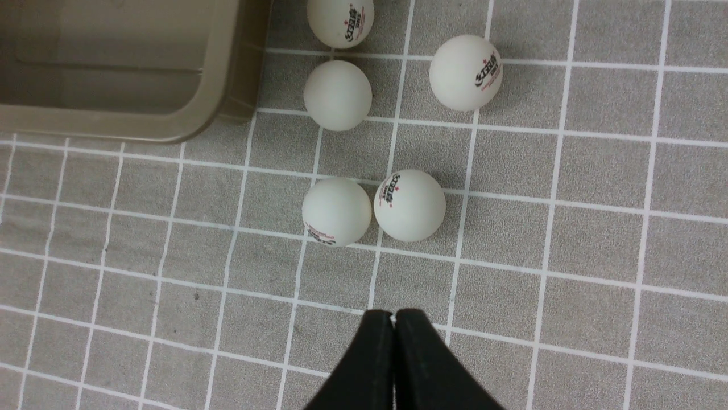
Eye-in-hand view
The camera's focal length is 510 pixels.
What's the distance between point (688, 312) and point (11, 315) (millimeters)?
446

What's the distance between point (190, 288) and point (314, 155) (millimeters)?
122

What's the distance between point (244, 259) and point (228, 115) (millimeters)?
93

